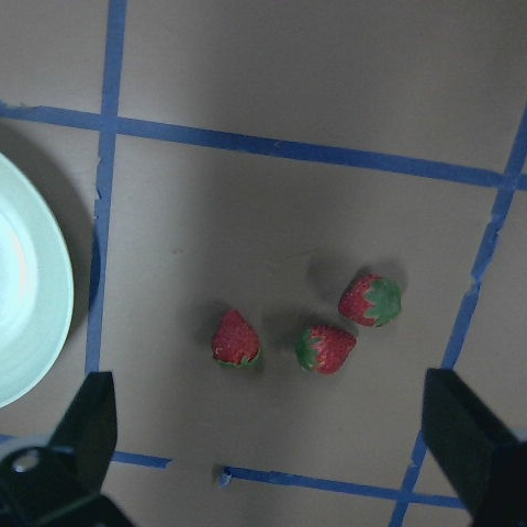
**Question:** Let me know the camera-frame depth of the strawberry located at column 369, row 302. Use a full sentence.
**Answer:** From where the picture was taken, the strawberry located at column 369, row 302 is about 29.8 centimetres away.

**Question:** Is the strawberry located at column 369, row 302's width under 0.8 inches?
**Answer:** no

